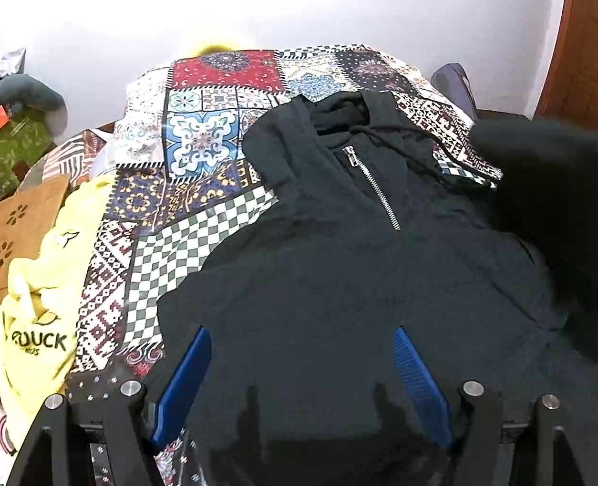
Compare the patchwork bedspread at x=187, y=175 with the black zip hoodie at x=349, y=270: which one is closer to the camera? black zip hoodie
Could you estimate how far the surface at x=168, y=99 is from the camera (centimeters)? 45.1
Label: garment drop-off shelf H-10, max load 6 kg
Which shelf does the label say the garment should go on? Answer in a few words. Shelf H-10
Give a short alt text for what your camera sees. Dark top spread on a patchwork cover
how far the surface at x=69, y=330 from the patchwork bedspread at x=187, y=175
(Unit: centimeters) 31.4
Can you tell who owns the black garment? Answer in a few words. Can't tell from the photo
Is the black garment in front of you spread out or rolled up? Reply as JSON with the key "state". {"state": "spread out"}
